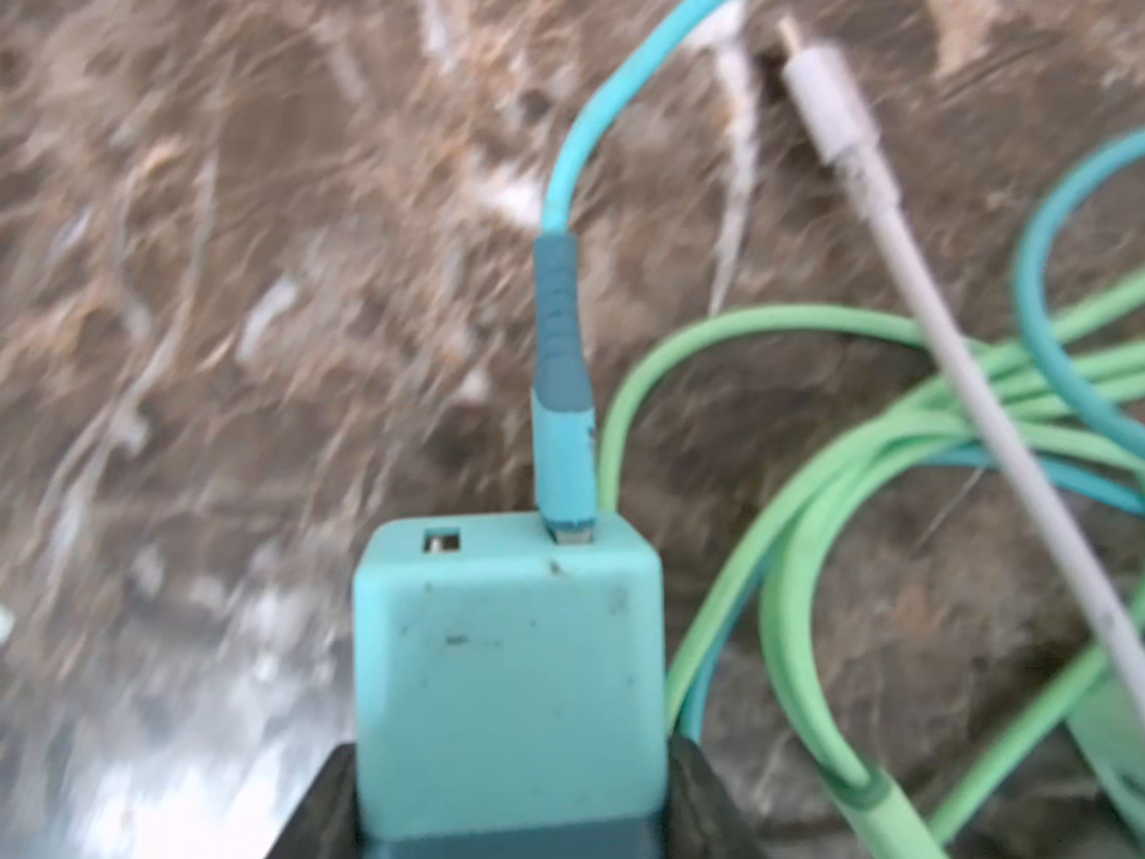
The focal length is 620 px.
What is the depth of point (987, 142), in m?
0.105
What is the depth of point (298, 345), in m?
0.108
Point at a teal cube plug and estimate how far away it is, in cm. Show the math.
Location: (508, 628)
Edge pixels: (357, 722), (663, 711)
Apparent size = √((663 − 357)² + (722 − 711)²) = 306 px
Actual size ≈ 3.9 cm
Distance from the camera = focal length × actual size ÷ apparent size = 620 × 3.9 ÷ 306 = 7.9 cm
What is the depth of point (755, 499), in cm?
10.8
